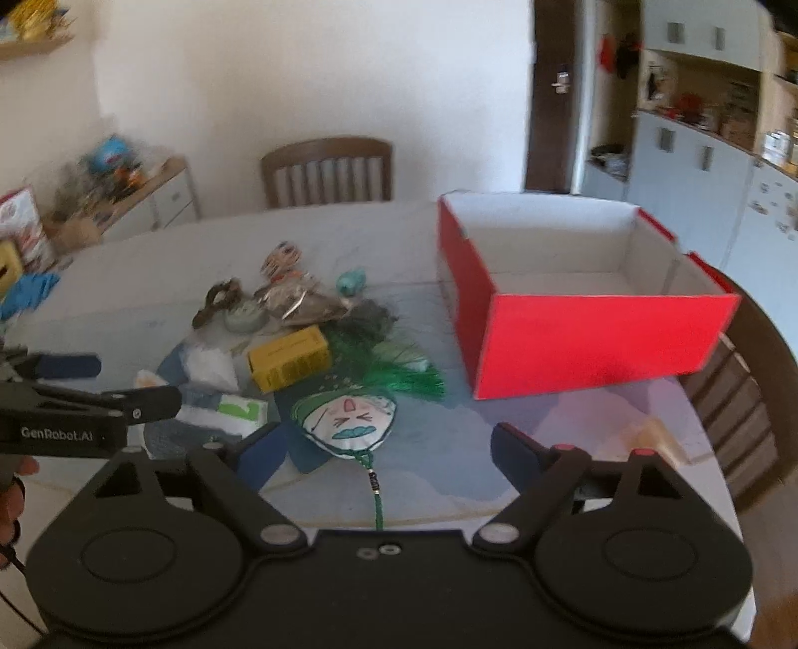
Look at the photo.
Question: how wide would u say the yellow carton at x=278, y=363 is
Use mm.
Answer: ~42mm

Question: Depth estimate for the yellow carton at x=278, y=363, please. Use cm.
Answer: ~32.1cm

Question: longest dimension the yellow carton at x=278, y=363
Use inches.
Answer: ~2.9in

